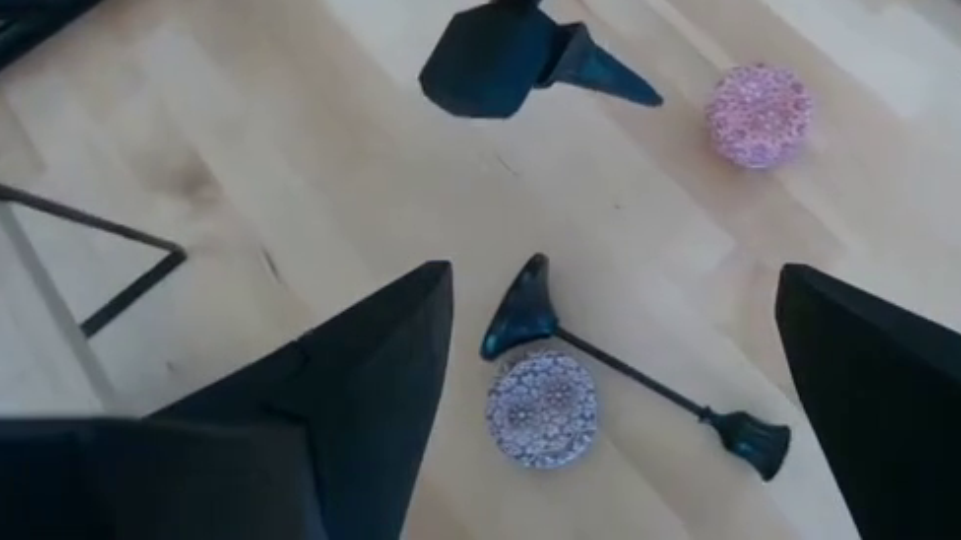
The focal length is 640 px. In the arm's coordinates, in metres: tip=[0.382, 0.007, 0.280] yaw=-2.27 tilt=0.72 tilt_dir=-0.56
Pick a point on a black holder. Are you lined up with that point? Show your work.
Black holder: pixel (613, 367)
Spot straight below the gripper: (641, 380)
Offset right in the picture: about -0.017 m
Offset up in the picture: about 0.008 m
Picture right, in the arm's axes = (cos(yaw), sin(yaw)) = (cos(-2.27), sin(-2.27)) = (-0.644, -0.765)
Picture up, in the arm's axes = (-sin(yaw), cos(yaw)) = (0.765, -0.644)
Move = offset right * picture right + offset up * picture up = -0.017 * (-0.644, -0.765) + 0.008 * (0.765, -0.644) = (0.017, 0.008) m
Target = tip + move = (0.382, 0.007) + (0.017, 0.008) = (0.399, 0.015) m
Distance to move = sqrt(0.017^2 + 0.008^2) = 0.019 m
Lined up (within 0.02 m)? 0.019 < 0.02, so yes
